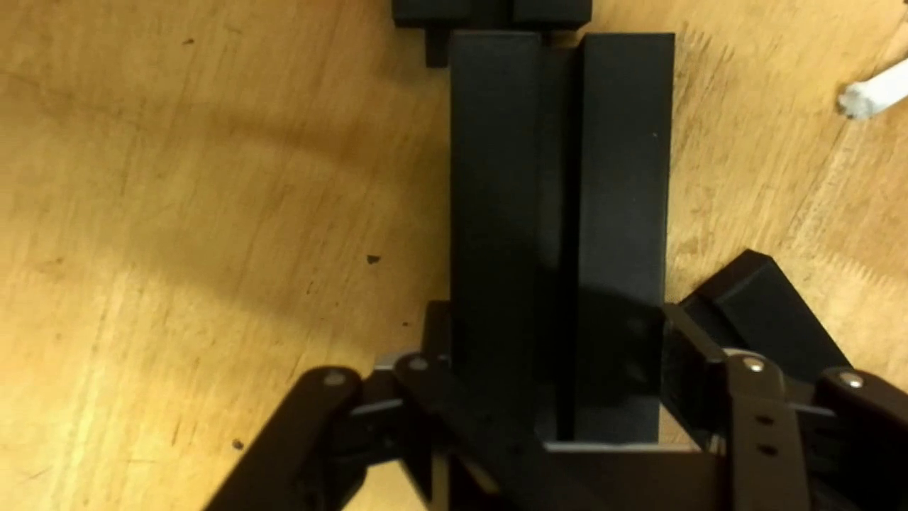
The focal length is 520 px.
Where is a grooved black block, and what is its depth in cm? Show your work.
Position in the image: (628, 61)
Opposite edges: (578, 236), (664, 238)
Span in the image = √((664 - 578)² + (238 - 236)²) = 86 px
Real span ≈ 2.4 cm
Distance from the camera = focal length × real span / span in the image = 520 × 2.4 / 86 = 14.5 cm
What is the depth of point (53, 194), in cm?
18.3
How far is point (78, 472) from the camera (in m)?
0.20
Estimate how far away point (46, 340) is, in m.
0.19
